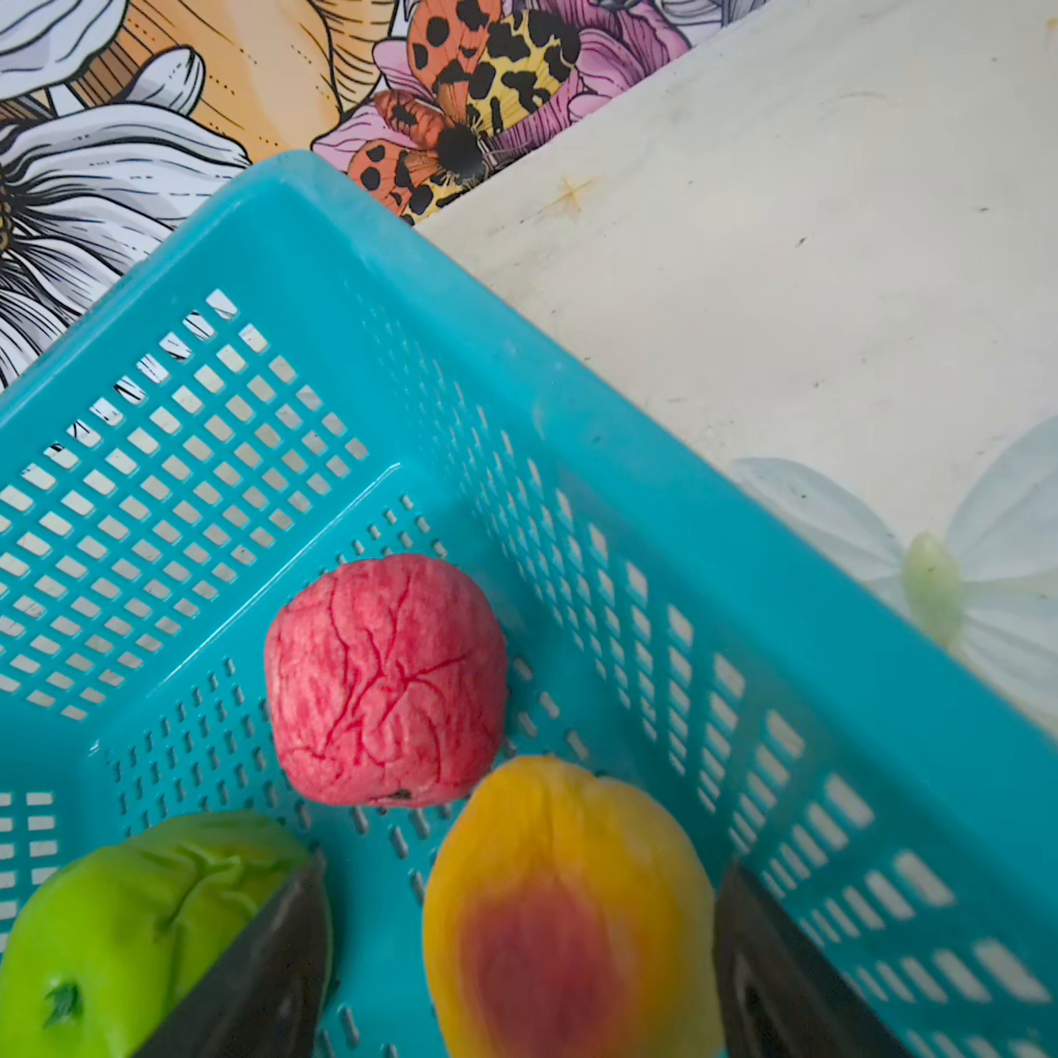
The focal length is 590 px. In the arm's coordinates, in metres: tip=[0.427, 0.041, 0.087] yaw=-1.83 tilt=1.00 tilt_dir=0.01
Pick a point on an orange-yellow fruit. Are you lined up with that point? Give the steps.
Orange-yellow fruit: at (548, 890)
Going straight down, the gripper lands at: (544, 891)
Error right in the picture ≈ 0.000 m
Error up in the picture ≈ 0.000 m
Picture right, in the arm's axes = (cos(yaw), sin(yaw)) = (cos(-1.83), sin(-1.83)) = (-0.256, -0.967)
Picture up, in the arm's axes = (-sin(yaw), cos(yaw)) = (0.967, -0.256)
Move = error right × picture right + error up × picture up = 0.000 × (-0.256, -0.967) + 0.000 × (0.967, -0.256) = (0.000, 0.000) m
Target = tip + move = (0.427, 0.041) + (0.000, 0.000) = (0.427, 0.041) m
Length of the move = √(0.000² + 0.000²) = 0.000 m
Lined up (within 0.02 m)? 0.000 < 0.02, so yes
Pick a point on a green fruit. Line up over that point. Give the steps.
Green fruit: at (125, 927)
Going straight down, the gripper lands at: (544, 891)
Error right in the picture ≈ -0.102 m
Error up in the picture ≈ -0.008 m
Picture right, in the arm's axes = (cos(yaw), sin(yaw)) = (cos(-1.83), sin(-1.83)) = (-0.256, -0.967)
Picture up, in the arm's axes = (-sin(yaw), cos(yaw)) = (0.967, -0.256)
Move = error right × picture right + error up × picture up = -0.102 × (-0.256, -0.967) + (-0.008) × (0.967, -0.256) = (0.018, 0.101) m
Target = tip + move = (0.427, 0.041) + (0.018, 0.101) = (0.445, 0.142) m
Length of the move = √(0.018² + 0.101²) = 0.103 m
Lined up before moving (within 0.02 m)? 0.103 ≥ 0.02, so no
